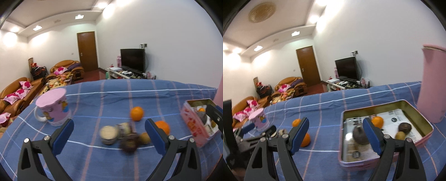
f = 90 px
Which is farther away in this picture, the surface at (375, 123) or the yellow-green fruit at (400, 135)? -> surface at (375, 123)
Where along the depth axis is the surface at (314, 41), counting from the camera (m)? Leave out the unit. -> 3.548
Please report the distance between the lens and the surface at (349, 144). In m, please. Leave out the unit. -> 0.175
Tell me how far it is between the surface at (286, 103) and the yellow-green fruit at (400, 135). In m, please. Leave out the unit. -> 0.442
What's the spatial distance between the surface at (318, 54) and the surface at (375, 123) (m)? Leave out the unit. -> 4.061
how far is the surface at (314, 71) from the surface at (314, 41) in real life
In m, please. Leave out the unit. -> 1.617
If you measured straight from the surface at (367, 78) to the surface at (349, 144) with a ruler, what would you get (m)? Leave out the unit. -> 1.478
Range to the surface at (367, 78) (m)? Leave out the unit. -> 1.474
